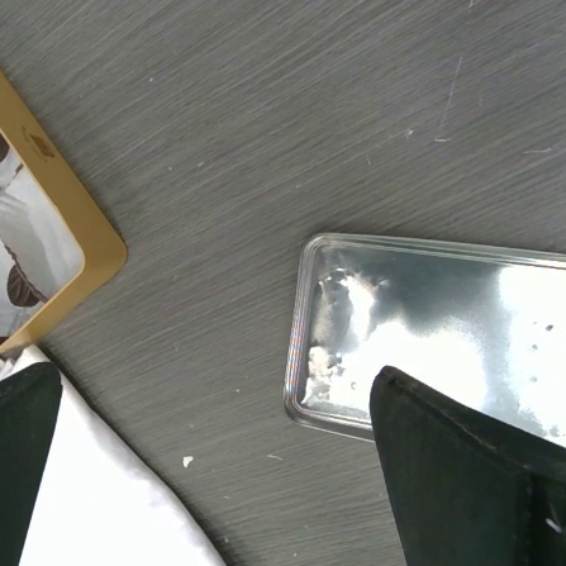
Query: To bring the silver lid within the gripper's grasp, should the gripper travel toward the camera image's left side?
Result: No
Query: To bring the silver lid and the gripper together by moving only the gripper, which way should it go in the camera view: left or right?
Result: Right
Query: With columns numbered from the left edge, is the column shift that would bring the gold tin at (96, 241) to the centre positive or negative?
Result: Positive
